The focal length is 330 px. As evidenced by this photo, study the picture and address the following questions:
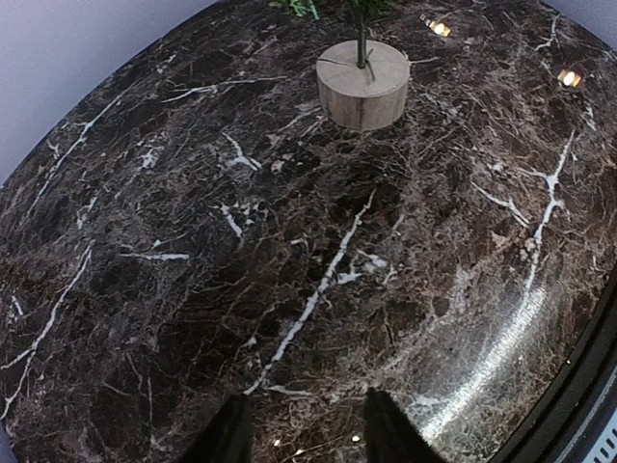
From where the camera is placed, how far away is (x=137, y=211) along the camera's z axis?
0.330 metres

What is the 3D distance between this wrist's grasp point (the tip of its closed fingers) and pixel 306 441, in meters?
0.174

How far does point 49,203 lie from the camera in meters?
0.363

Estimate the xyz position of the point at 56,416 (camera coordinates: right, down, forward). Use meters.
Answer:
(-0.268, 0.201, 0.255)

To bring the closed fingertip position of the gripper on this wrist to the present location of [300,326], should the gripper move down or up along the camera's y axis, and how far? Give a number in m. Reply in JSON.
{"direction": "down", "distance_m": 0.022}

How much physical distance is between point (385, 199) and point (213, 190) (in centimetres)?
16.8

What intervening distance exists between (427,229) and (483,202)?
66mm

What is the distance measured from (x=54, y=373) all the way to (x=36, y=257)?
155 mm

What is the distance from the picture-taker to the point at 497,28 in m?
0.371

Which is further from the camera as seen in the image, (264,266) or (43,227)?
(43,227)

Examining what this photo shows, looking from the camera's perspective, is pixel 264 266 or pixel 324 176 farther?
pixel 324 176

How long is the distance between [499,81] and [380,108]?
189 mm

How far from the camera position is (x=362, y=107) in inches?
11.53

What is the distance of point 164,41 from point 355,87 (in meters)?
0.369

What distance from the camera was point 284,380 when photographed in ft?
0.814

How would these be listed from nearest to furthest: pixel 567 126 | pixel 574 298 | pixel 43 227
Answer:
pixel 574 298
pixel 567 126
pixel 43 227

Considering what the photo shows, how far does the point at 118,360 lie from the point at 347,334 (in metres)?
0.220

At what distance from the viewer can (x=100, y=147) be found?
0.381 metres

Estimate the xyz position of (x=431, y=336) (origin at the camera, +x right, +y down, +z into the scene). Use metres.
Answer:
(0.106, 0.083, 0.244)

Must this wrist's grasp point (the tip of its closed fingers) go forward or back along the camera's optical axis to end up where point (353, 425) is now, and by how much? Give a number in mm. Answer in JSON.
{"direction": "forward", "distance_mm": 134}

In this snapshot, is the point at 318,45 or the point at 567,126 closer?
the point at 567,126

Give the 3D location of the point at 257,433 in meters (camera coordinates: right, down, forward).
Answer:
(-0.035, 0.163, 0.234)

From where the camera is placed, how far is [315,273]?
0.278 m

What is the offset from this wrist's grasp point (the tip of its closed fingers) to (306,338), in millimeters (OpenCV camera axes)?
(2, 31, 167)

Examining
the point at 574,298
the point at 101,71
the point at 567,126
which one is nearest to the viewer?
the point at 574,298

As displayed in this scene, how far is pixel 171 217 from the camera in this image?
1.051 ft

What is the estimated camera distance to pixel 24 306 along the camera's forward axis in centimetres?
31.0
